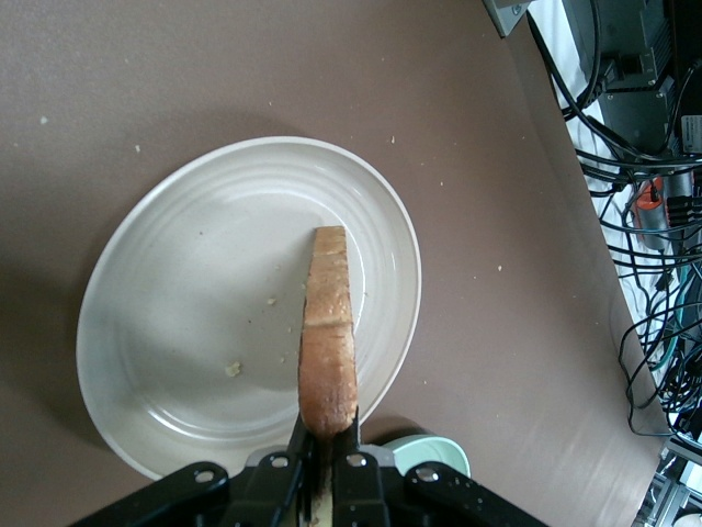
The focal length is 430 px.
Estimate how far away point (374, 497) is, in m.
0.095
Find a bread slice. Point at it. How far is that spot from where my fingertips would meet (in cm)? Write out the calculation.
Where the fingertips would meet: pixel (328, 429), depth ≈ 16.4 cm
Bread slice: pixel (327, 389), depth ≈ 13.0 cm
Ahead = object depth - fingertip depth = 13.0 - 16.4 = -3.4 cm
Right of the fingertips ≈ 0.2 cm
Down from the fingertips ≈ -2.5 cm
Straight-line distance = √(ahead² + right² + down²) = √((-3.4)² + 0.2² + (-2.5)²) = 4.2 cm
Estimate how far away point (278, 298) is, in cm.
24.8
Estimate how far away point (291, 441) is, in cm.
13.3
